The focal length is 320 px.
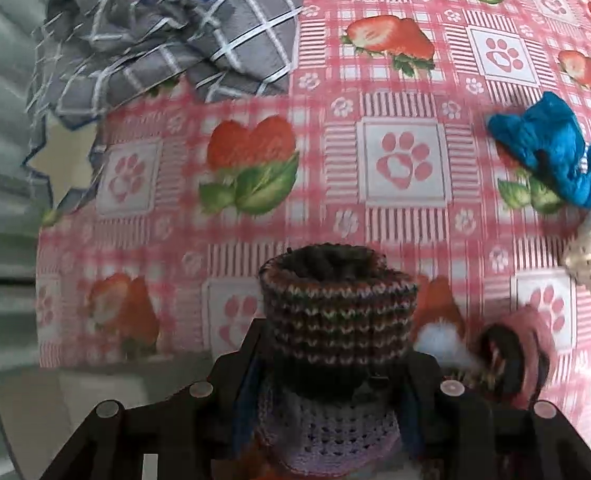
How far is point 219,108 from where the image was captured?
264 millimetres

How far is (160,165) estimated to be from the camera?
0.867 feet

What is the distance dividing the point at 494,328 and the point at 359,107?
20.0 cm

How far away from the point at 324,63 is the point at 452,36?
0.441 feet

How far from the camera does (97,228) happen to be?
266 millimetres

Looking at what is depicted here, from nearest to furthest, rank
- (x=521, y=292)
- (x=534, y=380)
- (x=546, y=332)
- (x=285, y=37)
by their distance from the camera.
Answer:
1. (x=534, y=380)
2. (x=546, y=332)
3. (x=521, y=292)
4. (x=285, y=37)

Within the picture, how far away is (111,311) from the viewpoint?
0.255 m

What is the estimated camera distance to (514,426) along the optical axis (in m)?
0.057

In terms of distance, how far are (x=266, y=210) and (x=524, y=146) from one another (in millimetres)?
210

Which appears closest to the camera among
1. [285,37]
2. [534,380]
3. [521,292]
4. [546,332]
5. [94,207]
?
[534,380]

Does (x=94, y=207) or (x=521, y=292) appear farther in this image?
(x=94, y=207)

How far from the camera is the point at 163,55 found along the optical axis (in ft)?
0.800

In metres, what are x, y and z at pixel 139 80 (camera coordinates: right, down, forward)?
(-0.147, -0.146, 0.250)

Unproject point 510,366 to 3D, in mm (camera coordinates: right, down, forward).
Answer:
(132, 79, 157)

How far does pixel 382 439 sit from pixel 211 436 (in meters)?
0.051

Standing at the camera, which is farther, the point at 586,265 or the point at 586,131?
the point at 586,131

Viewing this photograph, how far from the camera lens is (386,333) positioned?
7.8 centimetres

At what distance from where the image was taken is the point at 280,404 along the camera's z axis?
0.282ft

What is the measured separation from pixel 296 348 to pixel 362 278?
2.6 cm

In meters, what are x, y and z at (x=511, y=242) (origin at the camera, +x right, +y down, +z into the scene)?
(0.168, 0.002, 0.214)

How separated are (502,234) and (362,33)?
0.726 ft

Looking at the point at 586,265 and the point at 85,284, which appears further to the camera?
the point at 85,284

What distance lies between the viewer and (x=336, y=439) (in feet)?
0.260
